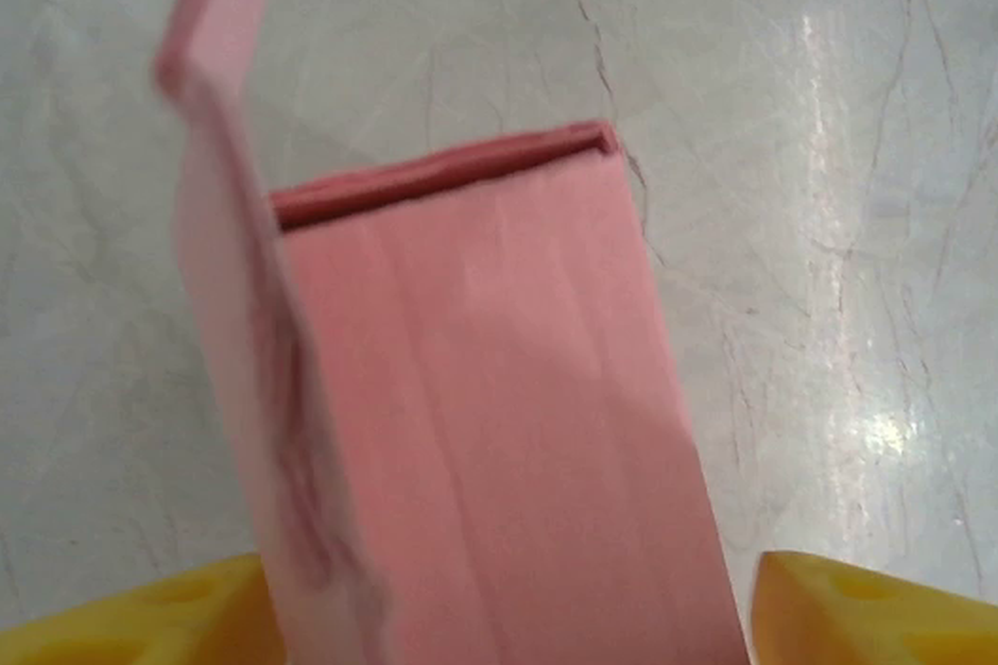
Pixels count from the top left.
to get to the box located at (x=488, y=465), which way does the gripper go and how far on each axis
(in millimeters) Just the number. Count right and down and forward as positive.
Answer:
[-3, -29, -11]
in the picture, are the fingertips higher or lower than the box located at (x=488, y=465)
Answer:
lower
